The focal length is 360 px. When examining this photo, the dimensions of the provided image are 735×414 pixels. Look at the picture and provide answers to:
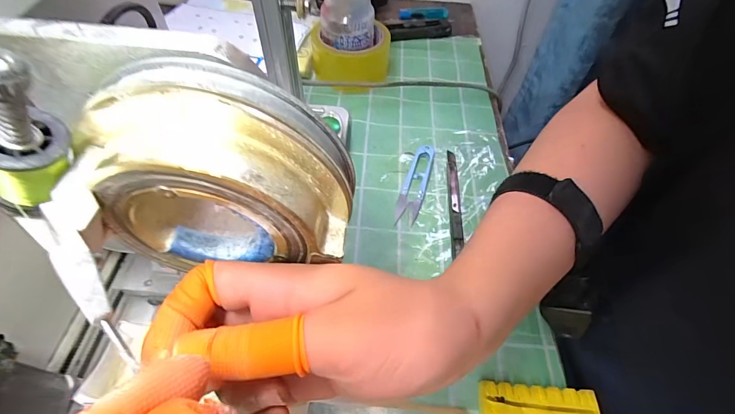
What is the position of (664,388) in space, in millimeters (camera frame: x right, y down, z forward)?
(197, 120, 236)

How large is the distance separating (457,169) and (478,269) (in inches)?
8.68

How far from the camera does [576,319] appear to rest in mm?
241

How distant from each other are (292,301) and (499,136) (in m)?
0.352

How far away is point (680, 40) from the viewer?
215mm

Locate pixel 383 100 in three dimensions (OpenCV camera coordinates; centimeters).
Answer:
(2.0, -13.2, 44.1)

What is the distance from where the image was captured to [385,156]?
0.393 meters

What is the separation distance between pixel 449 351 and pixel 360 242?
0.613ft

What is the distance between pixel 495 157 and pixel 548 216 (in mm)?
193

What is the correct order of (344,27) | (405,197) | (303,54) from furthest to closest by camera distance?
(303,54)
(344,27)
(405,197)

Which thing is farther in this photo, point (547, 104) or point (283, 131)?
point (547, 104)

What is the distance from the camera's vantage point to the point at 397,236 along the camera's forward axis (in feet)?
1.093

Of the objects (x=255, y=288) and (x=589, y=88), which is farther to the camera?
(x=589, y=88)

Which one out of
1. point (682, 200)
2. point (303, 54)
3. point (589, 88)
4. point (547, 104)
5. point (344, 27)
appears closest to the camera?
point (682, 200)

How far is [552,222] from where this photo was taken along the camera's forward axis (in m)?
0.214

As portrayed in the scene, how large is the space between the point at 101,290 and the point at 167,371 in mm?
43

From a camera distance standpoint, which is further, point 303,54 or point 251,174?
point 303,54

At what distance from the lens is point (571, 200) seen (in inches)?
8.69

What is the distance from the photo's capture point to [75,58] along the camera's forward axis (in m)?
0.138

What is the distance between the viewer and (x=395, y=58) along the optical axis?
50.4 cm

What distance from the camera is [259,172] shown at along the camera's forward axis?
0.132 meters

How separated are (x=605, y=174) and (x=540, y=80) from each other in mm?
420

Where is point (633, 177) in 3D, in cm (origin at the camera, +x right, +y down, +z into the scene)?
(20.0, -2.2, 26.8)
